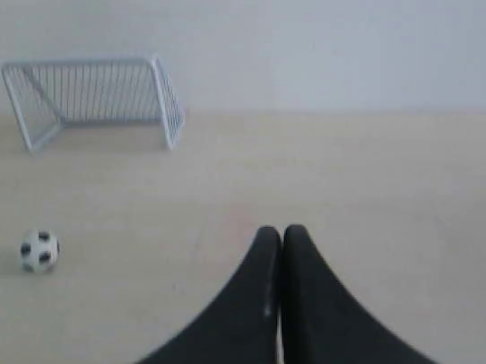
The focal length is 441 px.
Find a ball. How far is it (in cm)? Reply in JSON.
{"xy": [40, 251], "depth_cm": 40.8}
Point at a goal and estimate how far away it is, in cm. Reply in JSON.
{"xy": [91, 94], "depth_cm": 67.2}
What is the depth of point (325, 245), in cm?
42.8
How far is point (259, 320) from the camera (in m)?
0.07
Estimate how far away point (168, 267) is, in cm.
41.1
